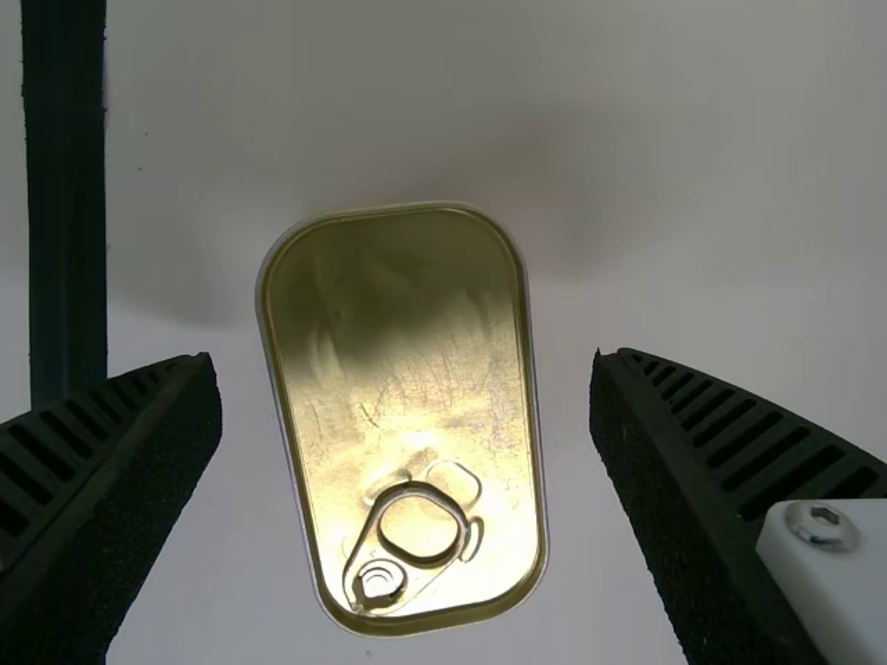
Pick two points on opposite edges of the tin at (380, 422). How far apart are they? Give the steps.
Physical span: about 5.5 cm
Edges: (283, 438), (535, 399)
Apparent span = sqrt((535 - 283)^2 + (438 - 399)^2) = 255 px
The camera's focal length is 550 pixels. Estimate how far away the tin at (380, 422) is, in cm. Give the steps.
Distance = focal length * physical span / apparent span = 550 * 5.5 / 255 = 11.9 cm
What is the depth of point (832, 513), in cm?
6.1
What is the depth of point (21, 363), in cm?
14.8
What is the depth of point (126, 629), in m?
0.168
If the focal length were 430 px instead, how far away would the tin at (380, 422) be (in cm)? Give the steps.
Distance = focal length * physical span / apparent span = 430 * 5.5 / 255 = 9.3 cm
